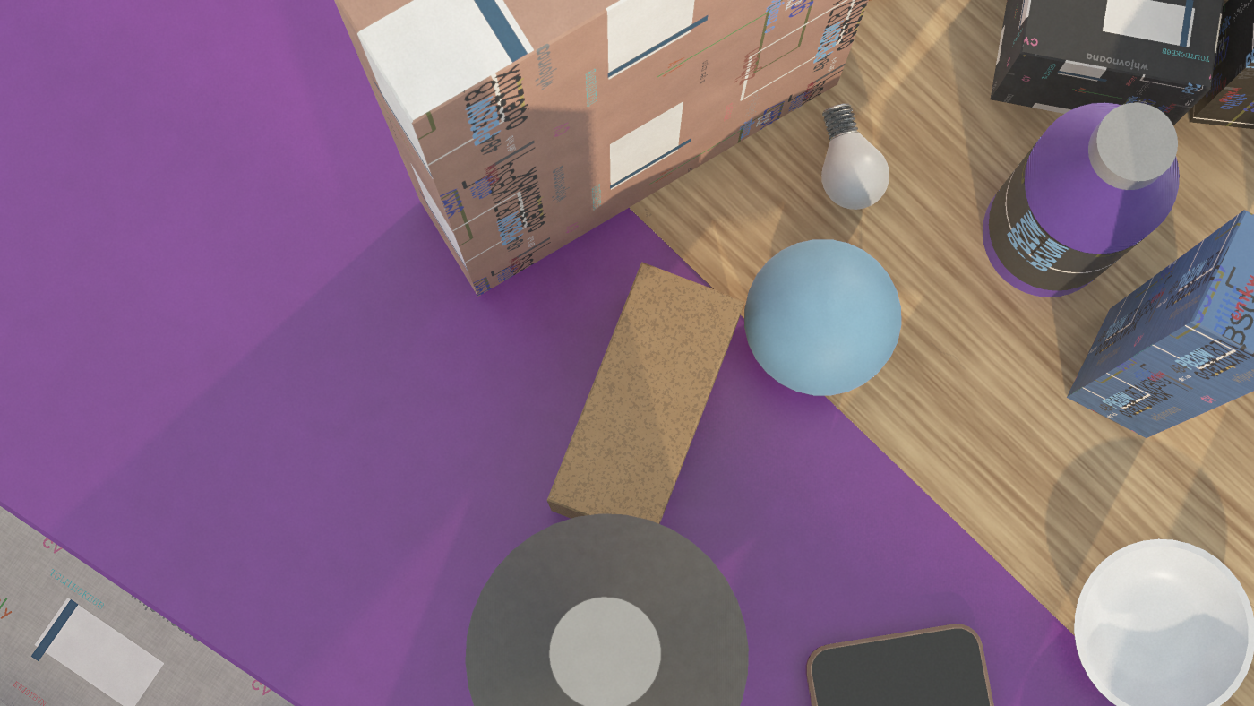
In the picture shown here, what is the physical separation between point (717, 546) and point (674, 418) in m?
0.08

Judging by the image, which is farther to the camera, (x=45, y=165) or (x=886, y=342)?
(x=45, y=165)

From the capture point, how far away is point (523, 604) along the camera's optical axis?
0.56m

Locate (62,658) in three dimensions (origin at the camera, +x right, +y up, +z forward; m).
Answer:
(-0.457, -0.247, 1.532)

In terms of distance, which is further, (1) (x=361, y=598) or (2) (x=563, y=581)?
(1) (x=361, y=598)

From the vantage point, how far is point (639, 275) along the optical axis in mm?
789

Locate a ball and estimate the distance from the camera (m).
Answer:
[822, 317], 0.773 m

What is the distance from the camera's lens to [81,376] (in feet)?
2.74

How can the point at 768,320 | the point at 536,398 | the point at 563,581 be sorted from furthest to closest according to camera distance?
the point at 536,398 > the point at 768,320 > the point at 563,581

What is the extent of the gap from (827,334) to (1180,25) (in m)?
0.20

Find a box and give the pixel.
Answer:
[1178,339]

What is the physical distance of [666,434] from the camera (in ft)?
2.55

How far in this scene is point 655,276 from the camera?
789 mm

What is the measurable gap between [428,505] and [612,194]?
15.8 cm

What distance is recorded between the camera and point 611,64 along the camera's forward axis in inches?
24.97

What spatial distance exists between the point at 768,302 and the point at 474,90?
23.9cm

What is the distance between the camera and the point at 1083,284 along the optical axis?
824 mm

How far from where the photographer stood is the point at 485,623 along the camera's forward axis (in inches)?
22.75

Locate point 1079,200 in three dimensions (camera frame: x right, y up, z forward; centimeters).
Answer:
(17.4, 5.9, 72.7)
